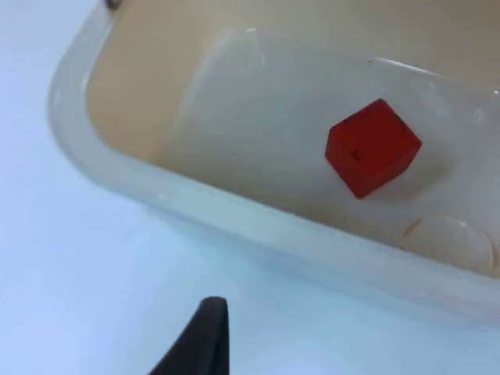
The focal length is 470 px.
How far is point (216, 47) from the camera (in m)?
0.46
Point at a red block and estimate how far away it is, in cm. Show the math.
Pixel: (372, 146)
Edges: (337, 172), (403, 122)
Size in pixels = √((403 - 337)² + (172 - 122)²) = 83 px
Real size ≈ 6.3 cm
Depth = focal length × real size / size in pixels = 470 × 6.3 / 83 = 35.7 cm
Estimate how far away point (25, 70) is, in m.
0.47
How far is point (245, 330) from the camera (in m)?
0.36
